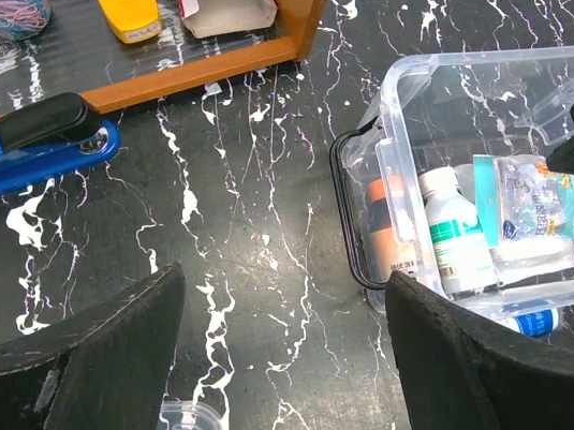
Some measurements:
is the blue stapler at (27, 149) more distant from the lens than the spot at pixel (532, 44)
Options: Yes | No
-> No
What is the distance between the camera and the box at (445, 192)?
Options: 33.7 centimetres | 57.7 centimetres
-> 33.7 centimetres
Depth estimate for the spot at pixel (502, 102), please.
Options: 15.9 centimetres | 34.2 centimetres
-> 34.2 centimetres
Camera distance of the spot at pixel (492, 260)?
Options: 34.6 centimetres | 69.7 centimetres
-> 34.6 centimetres
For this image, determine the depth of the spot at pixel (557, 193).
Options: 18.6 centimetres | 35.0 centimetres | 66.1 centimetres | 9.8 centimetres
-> 35.0 centimetres
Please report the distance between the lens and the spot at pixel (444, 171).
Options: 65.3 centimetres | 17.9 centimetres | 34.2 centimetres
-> 34.2 centimetres
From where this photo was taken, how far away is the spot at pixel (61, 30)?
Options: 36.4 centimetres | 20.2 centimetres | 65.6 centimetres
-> 36.4 centimetres
